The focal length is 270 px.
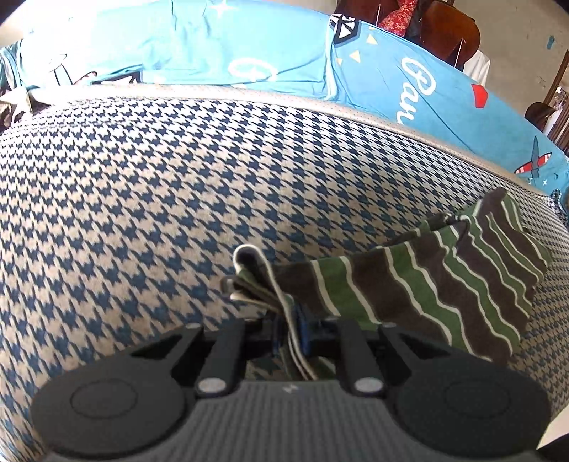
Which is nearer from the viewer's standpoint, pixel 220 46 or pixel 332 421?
pixel 332 421

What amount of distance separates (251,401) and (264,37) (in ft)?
1.640

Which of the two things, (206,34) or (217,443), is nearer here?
(217,443)

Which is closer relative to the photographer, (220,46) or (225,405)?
(225,405)

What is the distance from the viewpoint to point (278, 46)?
37.0cm

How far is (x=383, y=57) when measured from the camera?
383 millimetres

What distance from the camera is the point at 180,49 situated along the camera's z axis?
0.353 metres

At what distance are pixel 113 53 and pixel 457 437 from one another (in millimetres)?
630

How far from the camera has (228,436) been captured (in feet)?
0.143

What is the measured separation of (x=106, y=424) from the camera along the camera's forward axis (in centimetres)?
3.9

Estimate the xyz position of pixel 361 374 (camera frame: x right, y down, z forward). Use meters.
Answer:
(0.019, 0.035, 0.064)

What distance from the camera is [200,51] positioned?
1.190ft

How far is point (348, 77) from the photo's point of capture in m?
0.420

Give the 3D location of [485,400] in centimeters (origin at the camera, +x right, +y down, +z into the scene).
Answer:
(4.9, 3.9, 4.4)

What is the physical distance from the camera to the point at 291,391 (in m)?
0.061

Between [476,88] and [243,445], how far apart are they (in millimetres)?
687

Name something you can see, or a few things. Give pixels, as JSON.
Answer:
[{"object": "blue-and-cream houndstooth bed cover", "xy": [177, 198]}]
